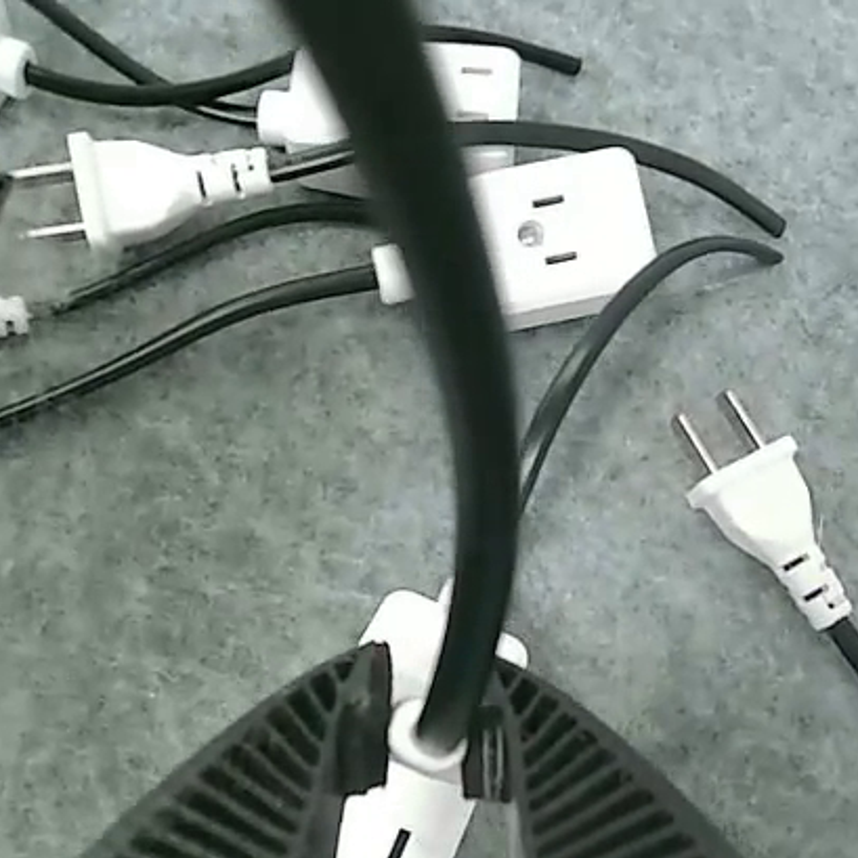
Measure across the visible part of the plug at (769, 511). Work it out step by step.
Actual span ~ 2.0 cm
Edges: (719, 529), (811, 498)
Apparent span = sqrt((811 - 719)**2 + (529 - 498)**2) = 97 px
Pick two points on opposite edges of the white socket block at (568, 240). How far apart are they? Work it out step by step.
Actual span ~ 3.2 cm
Edges: (550, 161), (585, 316)
Apparent span = sqrt((585 - 550)**2 + (316 - 161)**2) = 159 px
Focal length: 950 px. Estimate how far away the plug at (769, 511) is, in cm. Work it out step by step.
Distance from the camera = focal length * actual span / apparent span = 950 * 2.0 / 97 = 19.6 cm
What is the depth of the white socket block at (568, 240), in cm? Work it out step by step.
Distance from the camera = focal length * actual span / apparent span = 950 * 3.2 / 159 = 19.1 cm
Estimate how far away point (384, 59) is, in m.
0.064
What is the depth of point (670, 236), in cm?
22.7
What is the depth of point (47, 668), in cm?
17.6
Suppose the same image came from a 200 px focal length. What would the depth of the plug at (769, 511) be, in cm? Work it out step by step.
Distance from the camera = focal length * actual span / apparent span = 200 * 2.0 / 97 = 4.1 cm
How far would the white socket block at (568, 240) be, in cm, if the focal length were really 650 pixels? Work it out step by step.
Distance from the camera = focal length * actual span / apparent span = 650 * 3.2 / 159 = 13.1 cm
